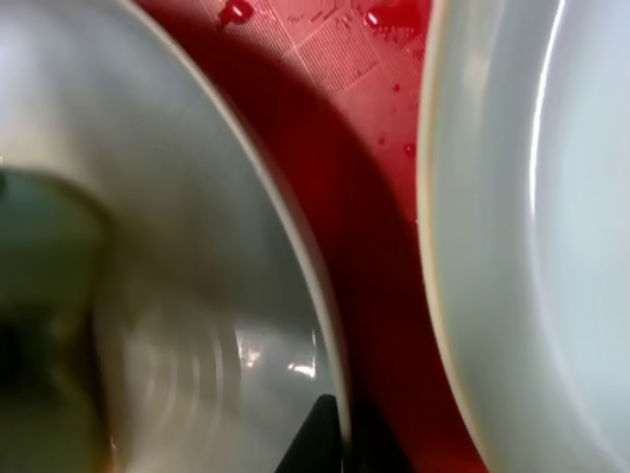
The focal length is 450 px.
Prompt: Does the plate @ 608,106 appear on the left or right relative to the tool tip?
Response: right

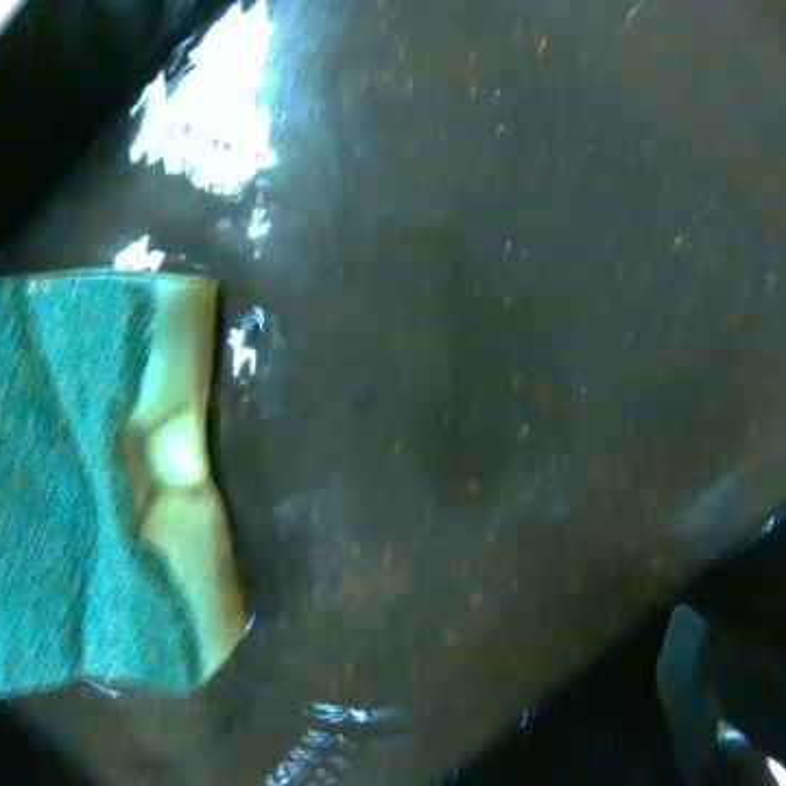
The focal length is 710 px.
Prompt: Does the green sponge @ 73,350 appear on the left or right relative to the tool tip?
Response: left

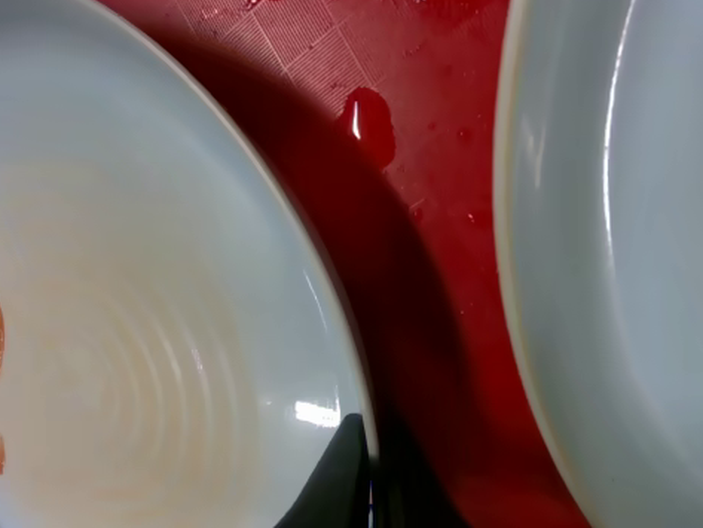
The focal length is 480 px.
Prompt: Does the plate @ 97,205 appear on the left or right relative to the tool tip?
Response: left

